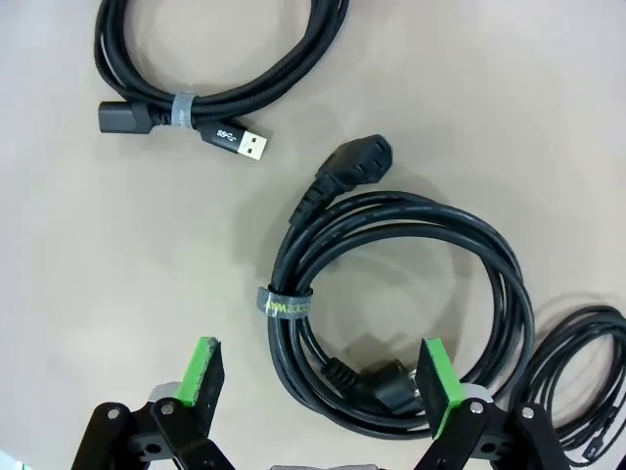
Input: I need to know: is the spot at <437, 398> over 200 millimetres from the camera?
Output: Nope
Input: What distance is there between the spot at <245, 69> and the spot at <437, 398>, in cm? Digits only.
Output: 17.8
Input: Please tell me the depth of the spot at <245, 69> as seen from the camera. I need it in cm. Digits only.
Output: 17.2
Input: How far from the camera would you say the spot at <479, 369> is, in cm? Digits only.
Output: 19.0
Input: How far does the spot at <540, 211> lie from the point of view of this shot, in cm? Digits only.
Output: 18.9
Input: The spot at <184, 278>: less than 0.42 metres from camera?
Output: Yep
